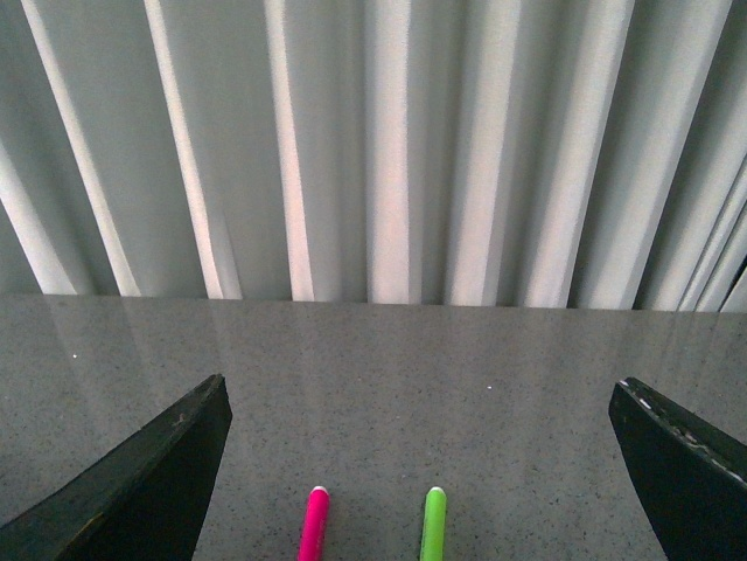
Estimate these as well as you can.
In the wrist view, how should the gripper be shifted to sit in line with the pink pen, in inches? No need to be exact. Don't use digits.
Answer:
left: two inches, down: ten inches
What move do the gripper fingers need, in their own frame, to reach the green marker, in inches? No need to be exact. Don't use digits.
Answer:
right: two inches, down: ten inches, forward: six inches
How far in front of the end effector tip, along its axis, is the pink pen, in inches? No need to be exact. Don't use digits.
Answer:
five inches
